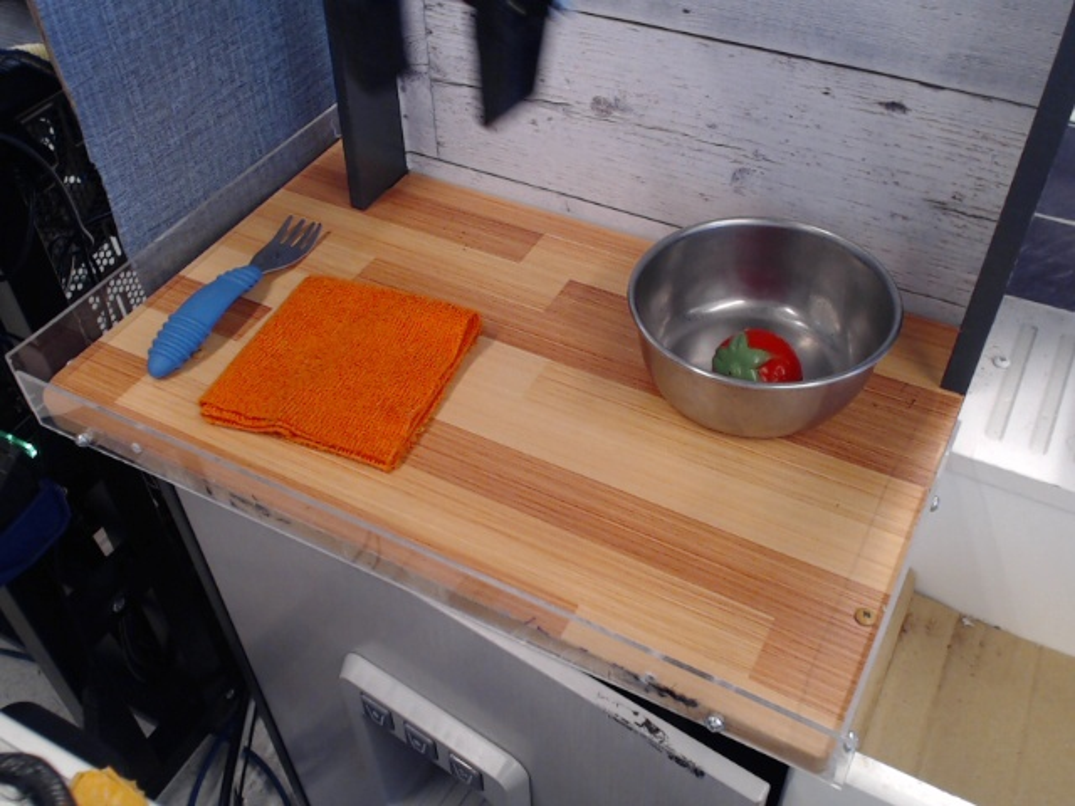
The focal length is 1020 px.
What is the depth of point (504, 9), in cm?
30.9
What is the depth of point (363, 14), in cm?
35.1
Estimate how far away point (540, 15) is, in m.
0.314
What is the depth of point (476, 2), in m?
0.313
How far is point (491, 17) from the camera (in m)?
0.313
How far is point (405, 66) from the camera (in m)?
0.378
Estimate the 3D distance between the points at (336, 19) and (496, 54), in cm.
6.8
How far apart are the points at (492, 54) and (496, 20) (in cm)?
1.1
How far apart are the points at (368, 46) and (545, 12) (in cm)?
7.8
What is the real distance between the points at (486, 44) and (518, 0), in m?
0.017
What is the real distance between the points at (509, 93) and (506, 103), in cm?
0.4
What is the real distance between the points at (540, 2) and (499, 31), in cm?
1.5
